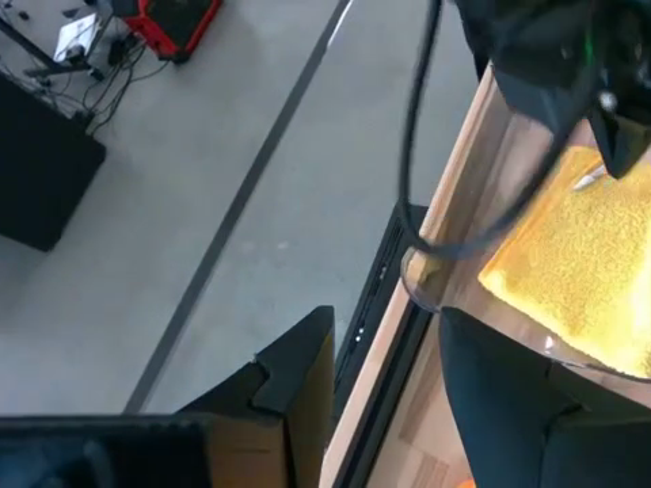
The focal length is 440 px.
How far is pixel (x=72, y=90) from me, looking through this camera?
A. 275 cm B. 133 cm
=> A.
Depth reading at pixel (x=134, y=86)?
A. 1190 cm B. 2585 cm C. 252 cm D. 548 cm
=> C.
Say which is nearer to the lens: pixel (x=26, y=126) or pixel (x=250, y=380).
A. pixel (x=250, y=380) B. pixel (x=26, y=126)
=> A.
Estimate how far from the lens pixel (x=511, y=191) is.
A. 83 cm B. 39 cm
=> B.
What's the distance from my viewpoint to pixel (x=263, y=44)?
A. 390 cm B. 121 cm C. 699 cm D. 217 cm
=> D.
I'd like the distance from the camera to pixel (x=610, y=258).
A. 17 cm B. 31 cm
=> B.
